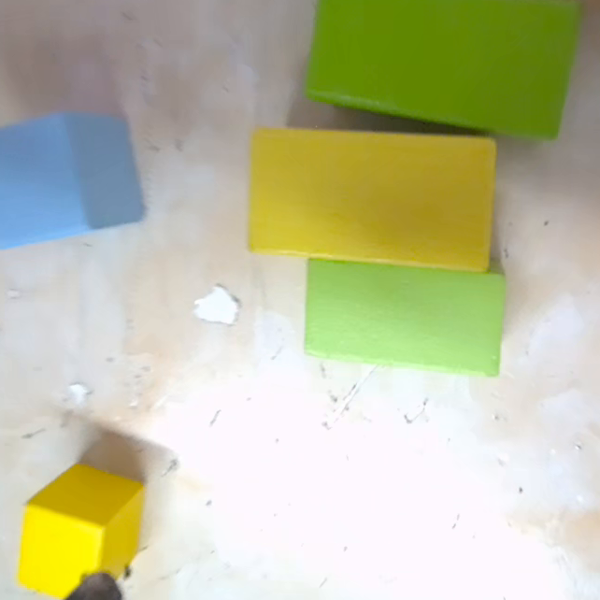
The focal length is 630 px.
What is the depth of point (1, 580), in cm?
21.7
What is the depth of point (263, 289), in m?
0.190
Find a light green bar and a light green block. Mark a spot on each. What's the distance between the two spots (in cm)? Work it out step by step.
Light green bar: pixel (384, 315), depth ≈ 15.9 cm
Light green block: pixel (459, 53), depth ≈ 14.5 cm
Offset in the image plane ≈ 6.0 cm
Depth offset = 15.9 − 14.5 = 1.4 cm
Straight-line distance = √(offset in the image plane² + depth offset²) = √(6.0² + 1.4²) = 6.2 cm
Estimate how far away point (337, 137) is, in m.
0.152
